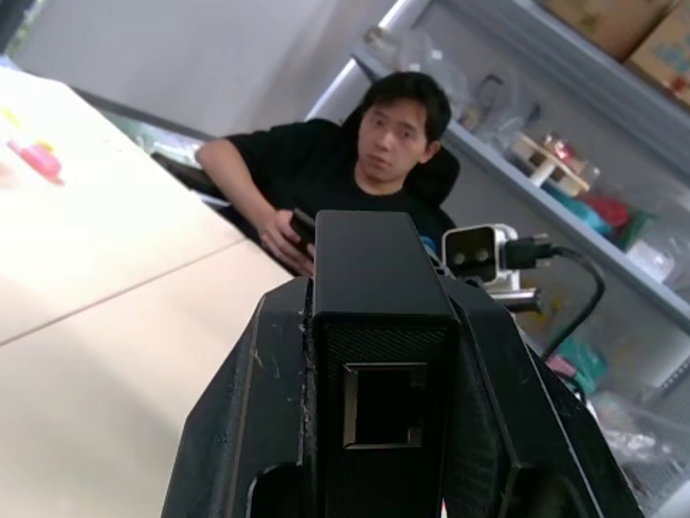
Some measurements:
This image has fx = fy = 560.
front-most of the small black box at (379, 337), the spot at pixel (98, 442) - The small black box at (379, 337)
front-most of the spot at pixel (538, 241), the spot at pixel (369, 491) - The spot at pixel (369, 491)
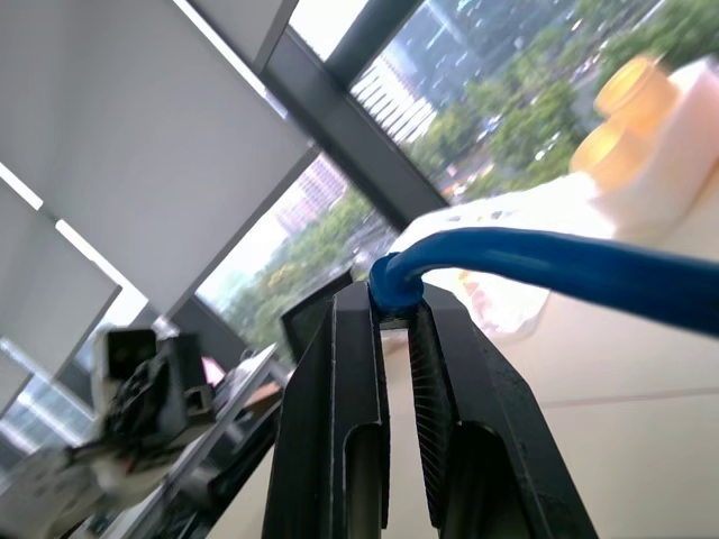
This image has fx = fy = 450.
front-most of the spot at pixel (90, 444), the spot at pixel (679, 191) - The spot at pixel (90, 444)
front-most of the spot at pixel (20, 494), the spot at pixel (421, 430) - The spot at pixel (421, 430)
